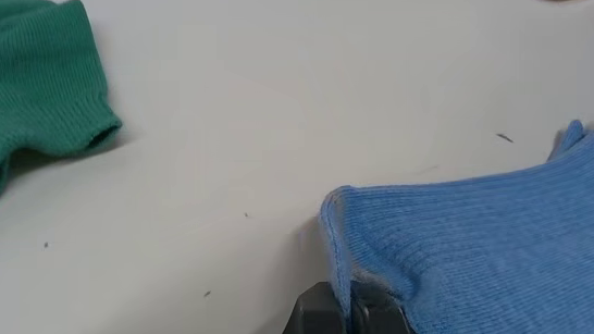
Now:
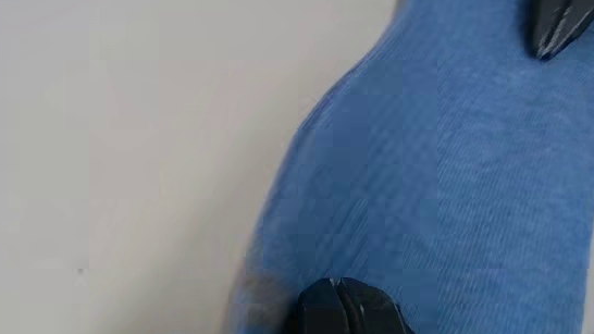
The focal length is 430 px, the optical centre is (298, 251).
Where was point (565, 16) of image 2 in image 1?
out of view
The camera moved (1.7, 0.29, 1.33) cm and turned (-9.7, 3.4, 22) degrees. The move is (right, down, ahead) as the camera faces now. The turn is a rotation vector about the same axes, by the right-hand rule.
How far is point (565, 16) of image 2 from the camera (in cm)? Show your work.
In image 1: out of view, so can't triangulate
Depth ~ 13.4 cm
